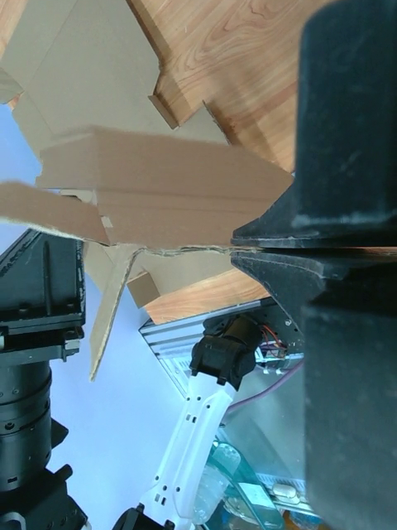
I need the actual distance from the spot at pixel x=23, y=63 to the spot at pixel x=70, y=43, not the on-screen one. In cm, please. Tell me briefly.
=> I get 12.8 centimeters.
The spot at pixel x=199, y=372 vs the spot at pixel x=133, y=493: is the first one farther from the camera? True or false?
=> false
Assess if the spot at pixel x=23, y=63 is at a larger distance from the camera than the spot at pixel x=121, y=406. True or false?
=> false
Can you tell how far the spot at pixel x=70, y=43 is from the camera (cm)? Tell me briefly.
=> I'd estimate 54.8 centimeters.
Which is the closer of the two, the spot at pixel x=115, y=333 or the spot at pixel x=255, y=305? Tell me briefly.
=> Pretty sure it's the spot at pixel x=255, y=305.
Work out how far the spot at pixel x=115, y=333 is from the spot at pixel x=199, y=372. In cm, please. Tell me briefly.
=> Somewhere around 32.6 centimeters.
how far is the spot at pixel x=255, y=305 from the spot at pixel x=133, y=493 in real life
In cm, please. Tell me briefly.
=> ~47.4 centimeters
